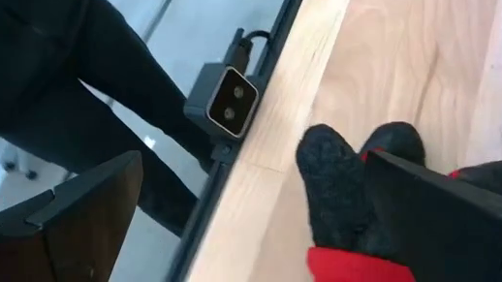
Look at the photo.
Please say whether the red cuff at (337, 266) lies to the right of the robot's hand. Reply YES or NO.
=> YES
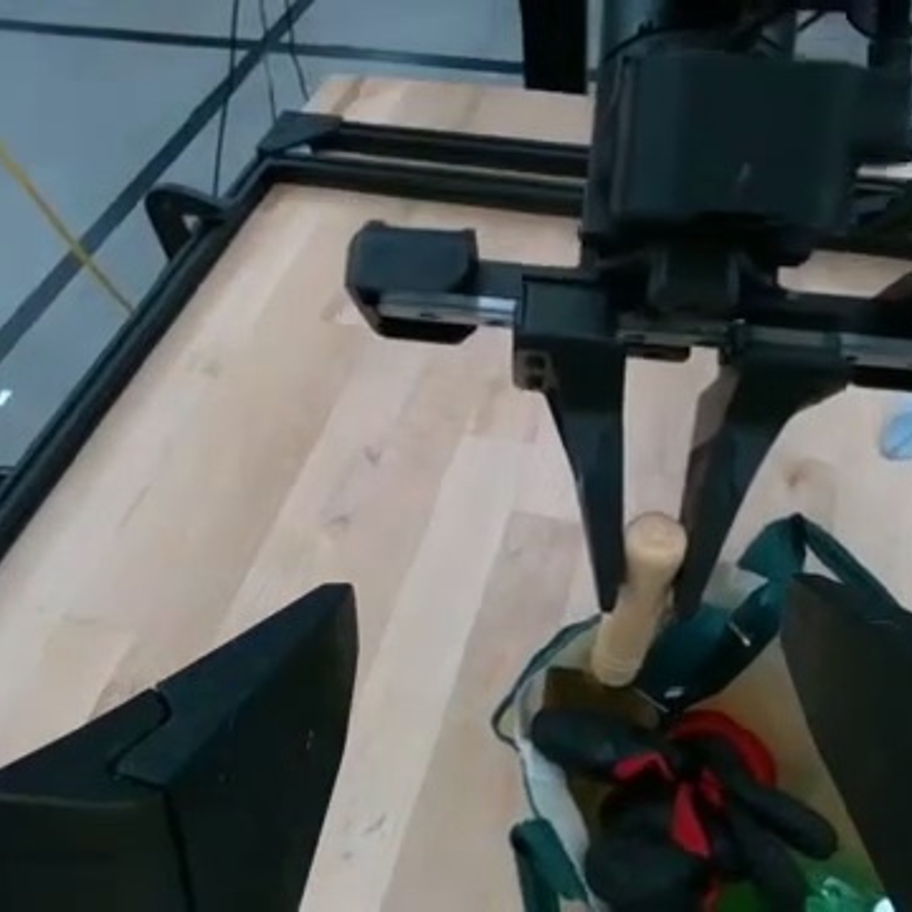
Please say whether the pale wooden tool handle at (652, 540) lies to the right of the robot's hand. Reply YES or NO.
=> YES
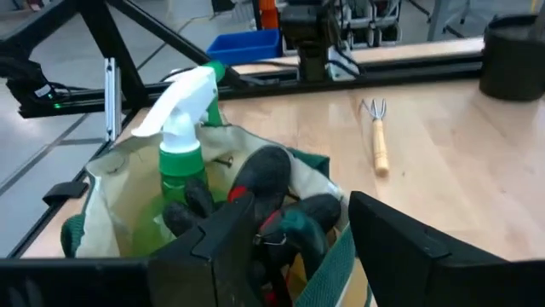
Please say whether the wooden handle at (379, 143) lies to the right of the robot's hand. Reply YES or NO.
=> YES
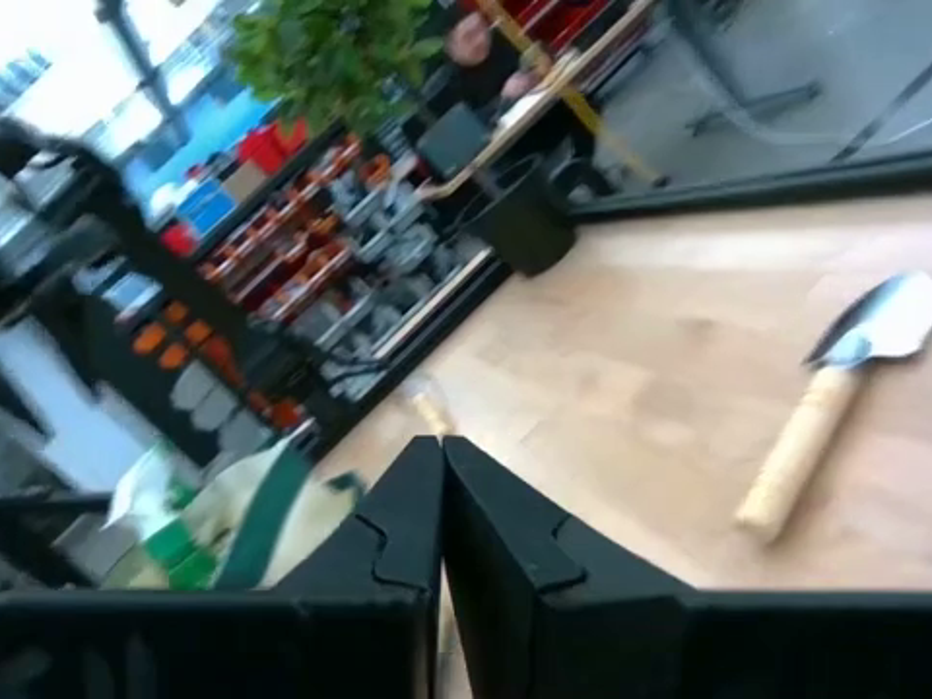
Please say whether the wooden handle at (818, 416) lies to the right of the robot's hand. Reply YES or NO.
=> YES
